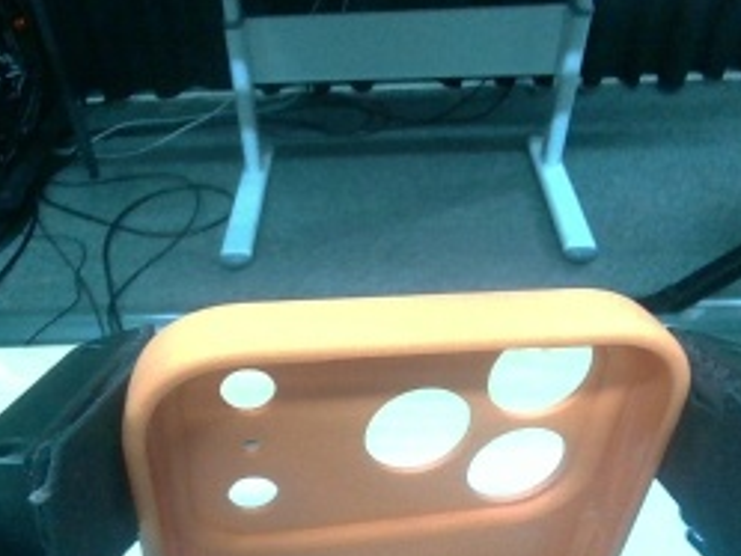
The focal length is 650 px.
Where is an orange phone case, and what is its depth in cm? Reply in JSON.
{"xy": [462, 474], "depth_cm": 9.4}
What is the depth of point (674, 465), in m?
0.090
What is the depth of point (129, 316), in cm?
133.1
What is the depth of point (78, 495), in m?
0.070
